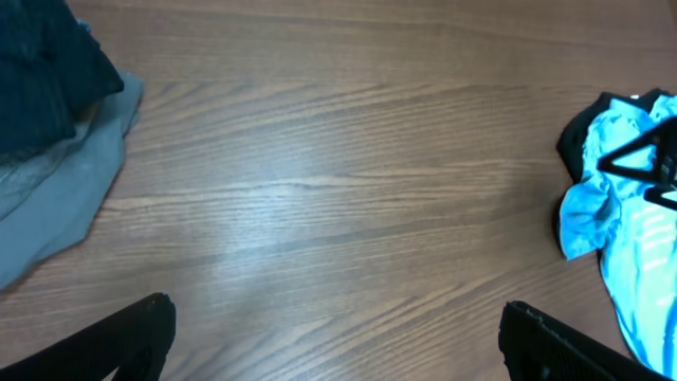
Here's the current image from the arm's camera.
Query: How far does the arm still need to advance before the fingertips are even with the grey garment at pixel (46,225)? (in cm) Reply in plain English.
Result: The remaining forward travel before the fingers are even with the grey garment at pixel (46,225) is 16.0 cm.
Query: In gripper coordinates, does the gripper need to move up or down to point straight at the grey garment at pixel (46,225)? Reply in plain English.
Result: For pointing at the grey garment at pixel (46,225), the required vertical shift in the gripper's own frame is down.
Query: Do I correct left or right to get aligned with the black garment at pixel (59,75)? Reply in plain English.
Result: Aligning the TCP with the black garment at pixel (59,75) requires a shift to the left.
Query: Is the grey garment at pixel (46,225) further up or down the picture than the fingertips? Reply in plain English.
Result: In the picture, the grey garment at pixel (46,225) appears further up.
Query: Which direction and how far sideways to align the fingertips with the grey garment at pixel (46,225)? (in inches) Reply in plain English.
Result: With respect to the gripper tips, the lateral displacement of the grey garment at pixel (46,225) is 9.2 in left.
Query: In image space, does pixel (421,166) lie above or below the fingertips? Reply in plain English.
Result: In the picture, pixel (421,166) is above the fingertips.
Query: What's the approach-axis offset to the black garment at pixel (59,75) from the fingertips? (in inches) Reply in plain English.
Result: Along where the gripper points, the separation between its tips and the black garment at pixel (59,75) is 6.8 in.
